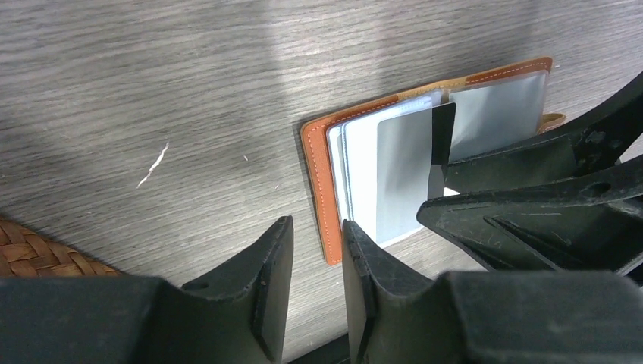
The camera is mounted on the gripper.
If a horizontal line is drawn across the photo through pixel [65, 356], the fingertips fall above it.
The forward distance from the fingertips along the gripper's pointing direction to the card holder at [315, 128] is 4.7 cm.
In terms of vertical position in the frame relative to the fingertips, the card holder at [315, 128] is further up.
